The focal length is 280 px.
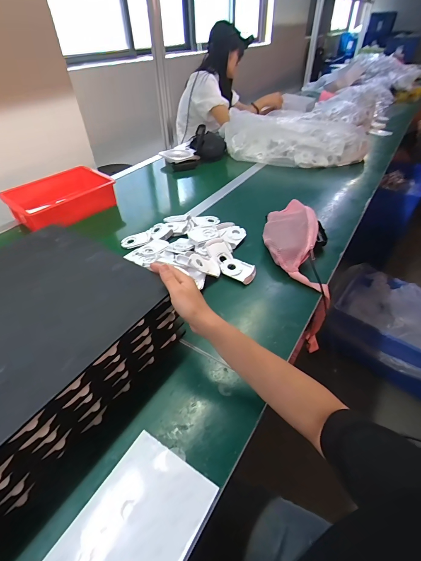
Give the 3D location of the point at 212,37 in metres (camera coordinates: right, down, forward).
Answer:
(0.012, -1.257, 1.457)

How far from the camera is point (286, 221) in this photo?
0.77 metres

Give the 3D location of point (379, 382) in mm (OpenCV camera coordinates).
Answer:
(749, 450, 1245)

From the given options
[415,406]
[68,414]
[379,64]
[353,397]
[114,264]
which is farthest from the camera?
[379,64]

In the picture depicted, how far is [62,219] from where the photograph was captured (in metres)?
0.87

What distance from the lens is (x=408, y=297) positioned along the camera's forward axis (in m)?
1.13

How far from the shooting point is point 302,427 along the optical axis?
380mm

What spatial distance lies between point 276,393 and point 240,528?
0.980ft

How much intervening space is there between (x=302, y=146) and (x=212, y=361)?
101.5cm

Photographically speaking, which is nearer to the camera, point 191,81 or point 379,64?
point 191,81

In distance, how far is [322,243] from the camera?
2.497ft

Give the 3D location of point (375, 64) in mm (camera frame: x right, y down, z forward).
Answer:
(1129, -1481, 1923)

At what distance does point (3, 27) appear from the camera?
98.5 centimetres

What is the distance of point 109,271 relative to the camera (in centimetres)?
50.9

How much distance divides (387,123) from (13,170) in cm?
194.0

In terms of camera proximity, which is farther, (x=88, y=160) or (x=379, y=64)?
(x=379, y=64)

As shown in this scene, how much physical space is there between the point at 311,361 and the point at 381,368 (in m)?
0.34

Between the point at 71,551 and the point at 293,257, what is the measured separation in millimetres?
634

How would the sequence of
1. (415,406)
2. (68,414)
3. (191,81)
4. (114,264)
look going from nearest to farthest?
(68,414) → (114,264) → (415,406) → (191,81)

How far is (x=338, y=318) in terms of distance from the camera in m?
1.24

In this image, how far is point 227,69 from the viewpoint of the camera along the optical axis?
61.27 inches

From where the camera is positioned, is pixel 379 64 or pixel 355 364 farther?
pixel 379 64

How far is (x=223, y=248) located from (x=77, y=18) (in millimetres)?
2128
